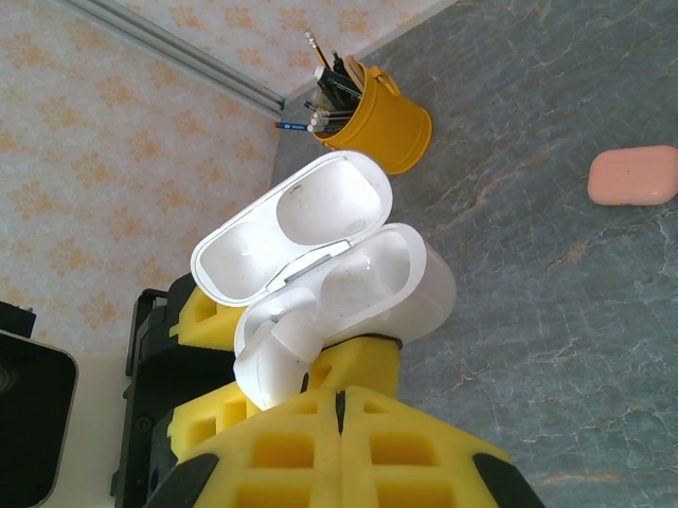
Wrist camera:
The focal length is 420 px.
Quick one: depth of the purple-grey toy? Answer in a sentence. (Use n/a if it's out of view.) n/a
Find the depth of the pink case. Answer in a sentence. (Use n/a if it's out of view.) Its depth is about 0.308 m.
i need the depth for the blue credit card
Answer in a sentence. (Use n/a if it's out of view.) n/a
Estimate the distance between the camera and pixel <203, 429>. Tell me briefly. Looks like 0.111 m.
